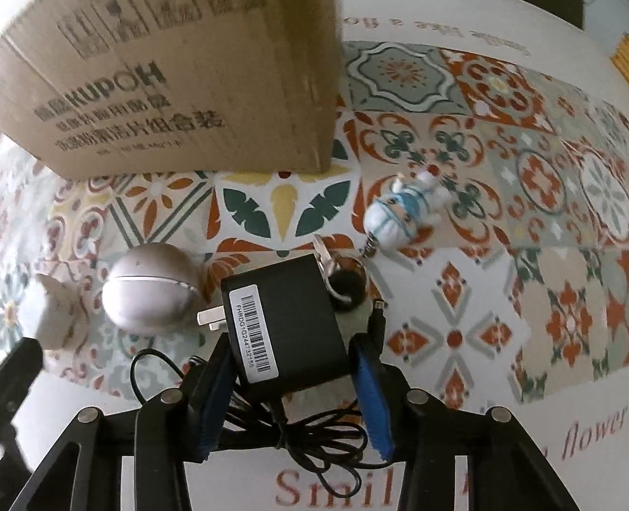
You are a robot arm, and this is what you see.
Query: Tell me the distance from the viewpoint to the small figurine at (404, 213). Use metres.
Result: 0.133 m from the camera.
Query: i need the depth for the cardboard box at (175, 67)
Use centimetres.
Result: It's roughly 8.8 cm from the lens.
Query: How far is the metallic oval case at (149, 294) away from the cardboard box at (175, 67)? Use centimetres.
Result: ~10.6 cm
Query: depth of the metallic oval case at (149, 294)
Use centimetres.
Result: Around 12.9 cm.
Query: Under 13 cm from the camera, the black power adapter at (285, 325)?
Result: Yep.
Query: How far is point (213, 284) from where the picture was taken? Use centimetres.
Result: 15.6 cm from the camera.
